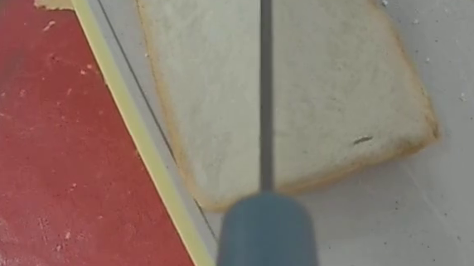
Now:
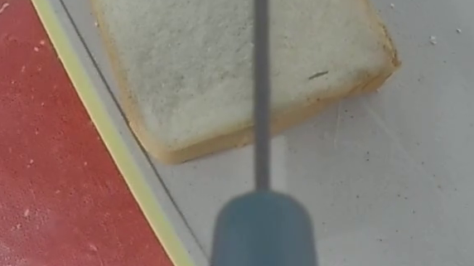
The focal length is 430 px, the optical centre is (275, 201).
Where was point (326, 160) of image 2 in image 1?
[359, 207]
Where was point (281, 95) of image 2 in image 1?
[326, 157]
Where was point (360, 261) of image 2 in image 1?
out of view
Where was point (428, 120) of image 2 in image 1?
[453, 174]
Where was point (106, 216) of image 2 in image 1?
[147, 245]
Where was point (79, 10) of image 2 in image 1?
[129, 38]
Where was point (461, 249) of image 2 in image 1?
out of view
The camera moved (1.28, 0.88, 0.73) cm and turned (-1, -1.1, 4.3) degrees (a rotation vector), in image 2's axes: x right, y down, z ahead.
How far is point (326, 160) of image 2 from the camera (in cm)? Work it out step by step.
Same point in image 1: (359, 207)
Lens distortion: small
Corrected for the turn = (359, 207) rotated by (1, 1.1, -4.3) degrees = (368, 193)
Shift in x = 368 - 326 = 42 px
Pixels from centre = 368 - 275 = 93 px
Depth = (focal length × move right - pixels from centre × move ahead) / shift = (430 × 1.28 - 93 × 0.73) / 42 = (550.4 - 67.89) / 42 = 482.51 / 42 = 11.5 cm
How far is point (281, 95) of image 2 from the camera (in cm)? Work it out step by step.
Same point in image 1: (326, 157)
Lens distortion: small
Corrected for the turn = (326, 157) rotated by (1, 1.1, -4.3) degrees = (331, 145)
Shift in x = 331 - 281 = 50 px
Pixels from centre = 331 - 275 = 56 px
Depth = (focal length × move right - pixels from centre × move ahead) / shift = (430 × 1.28 - 56 × 0.73) / 50 = (550.4 - 40.88) / 50 = 509.52 / 50 = 10.2 cm
